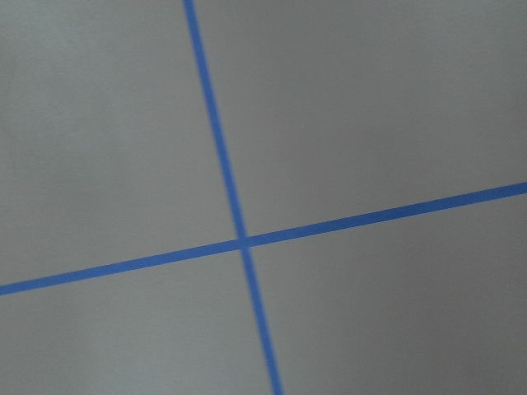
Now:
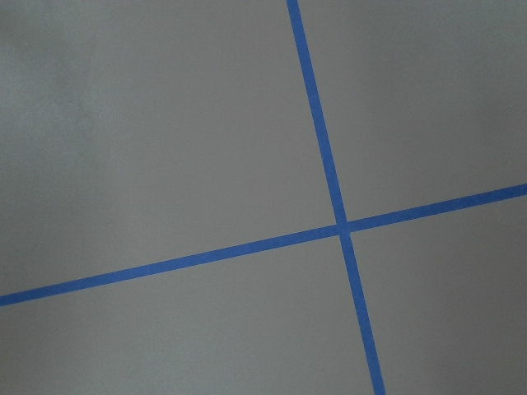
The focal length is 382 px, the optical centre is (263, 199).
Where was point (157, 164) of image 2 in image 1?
[104, 174]
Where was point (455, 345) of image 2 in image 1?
[389, 353]
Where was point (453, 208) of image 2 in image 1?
[388, 219]
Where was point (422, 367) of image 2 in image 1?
[357, 374]
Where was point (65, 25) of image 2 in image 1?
[16, 38]
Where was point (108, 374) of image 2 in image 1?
[59, 374]
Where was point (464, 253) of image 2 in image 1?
[398, 263]
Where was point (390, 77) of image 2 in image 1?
[327, 90]
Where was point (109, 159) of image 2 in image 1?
[58, 168]
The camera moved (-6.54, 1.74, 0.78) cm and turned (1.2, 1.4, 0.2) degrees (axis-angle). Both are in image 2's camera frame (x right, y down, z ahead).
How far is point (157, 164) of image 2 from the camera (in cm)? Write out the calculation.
In image 1: (104, 174)
Lens distortion: small
Corrected for the turn = (104, 174) rotated by (-1.2, -1.4, -0.2) degrees = (93, 182)
Disparity in x = 93 - 157 = -64 px
Pixels from centre = 93 - 263 = -170 px
Depth = (focal length * move right - pixels from centre * move ahead) / disparity = (382 * (-6.54) - (-170) * 0.78) / (-64) = (-2498.28 - (-132.6)) / (-64) = -2365.68 / (-64) = 37.0 cm
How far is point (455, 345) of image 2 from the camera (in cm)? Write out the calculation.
In image 1: (389, 353)
Lens distortion: small
Corrected for the turn = (389, 353) rotated by (-1.2, -1.4, -0.2) degrees = (380, 361)
Disparity in x = 380 - 455 = -75 px
Pixels from centre = 380 - 263 = 117 px
Depth = (focal length * move right - pixels from centre * move ahead) / disparity = (382 * (-6.54) - 117 * 0.78) / (-75) = (-2498.28 - 91.26) / (-75) = -2589.54 / (-75) = 34.5 cm
